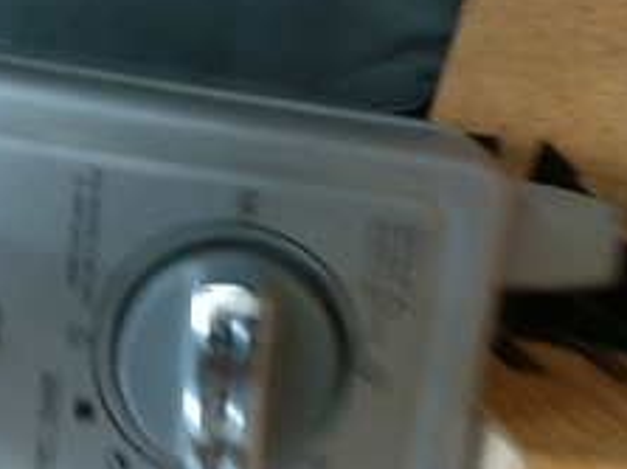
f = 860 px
Given 78 cm, is pixel column 316, row 71 nearer the camera than that? Return a boolean. true
Given 11 cm, is pixel column 608, row 65 nearer the camera than that? Return a boolean. false
Given 12 cm, is pixel column 541, row 276 nearer the camera than that? Return a boolean. false
Given 20 cm, is pixel column 102, row 234 nearer the camera than that? Return a boolean. true
Given 10 cm, is pixel column 431, row 178 nearer the camera than that? Return a boolean. false
Given 10 cm, is pixel column 577, row 4 nearer the camera than that? Return a boolean. false
How far back from the lens is pixel column 361, row 94? Reply in plain English. I'd say 41.4 cm.
How distant is pixel column 541, row 276 from pixel column 361, row 94? Reply in plain English. It's about 26.5 cm.
